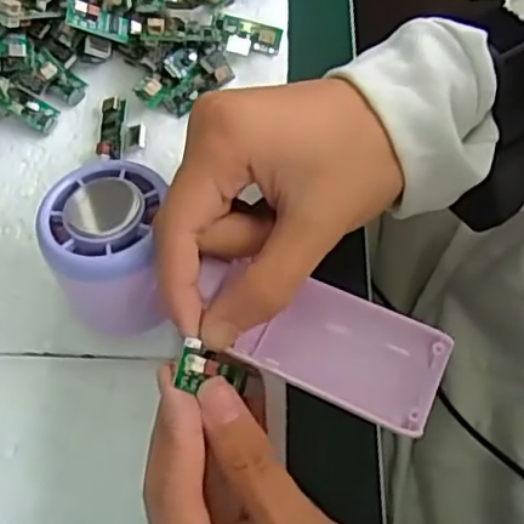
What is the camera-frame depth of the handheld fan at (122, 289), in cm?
29.4
